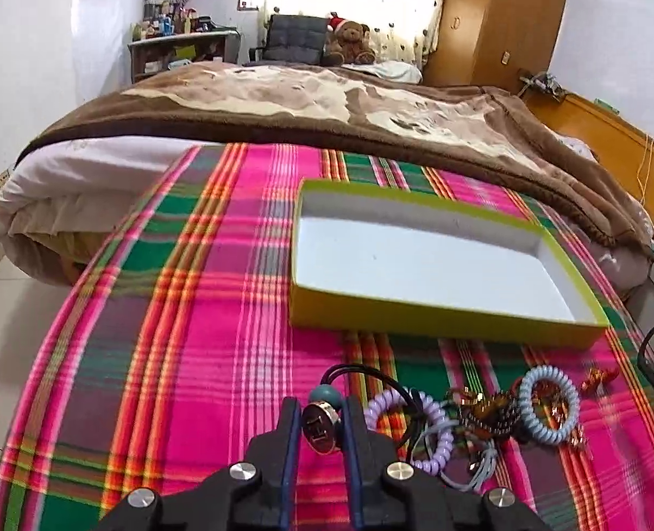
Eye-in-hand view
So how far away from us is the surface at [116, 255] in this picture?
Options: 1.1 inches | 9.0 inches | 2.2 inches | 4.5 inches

9.0 inches

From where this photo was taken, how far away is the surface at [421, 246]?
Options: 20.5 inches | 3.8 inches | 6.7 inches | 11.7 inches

11.7 inches

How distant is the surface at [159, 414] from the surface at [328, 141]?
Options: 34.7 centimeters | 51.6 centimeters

51.6 centimeters

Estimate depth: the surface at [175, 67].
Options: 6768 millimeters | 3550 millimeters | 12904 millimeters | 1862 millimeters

1862 millimeters

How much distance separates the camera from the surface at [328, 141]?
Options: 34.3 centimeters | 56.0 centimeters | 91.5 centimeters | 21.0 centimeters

56.0 centimeters

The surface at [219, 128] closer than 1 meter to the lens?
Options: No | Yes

Yes

